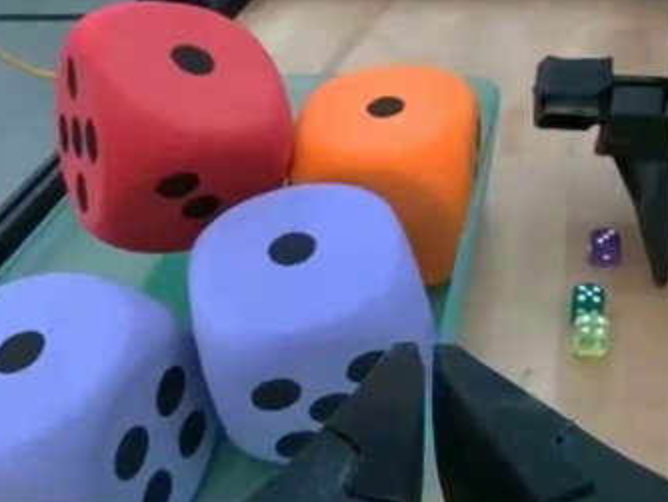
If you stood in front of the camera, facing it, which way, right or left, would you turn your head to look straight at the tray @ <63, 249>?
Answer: right
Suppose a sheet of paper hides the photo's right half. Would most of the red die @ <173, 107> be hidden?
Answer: no
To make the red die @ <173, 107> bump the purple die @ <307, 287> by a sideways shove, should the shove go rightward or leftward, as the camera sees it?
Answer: rightward
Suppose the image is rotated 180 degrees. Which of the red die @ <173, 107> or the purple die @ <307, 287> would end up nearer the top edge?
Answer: the purple die
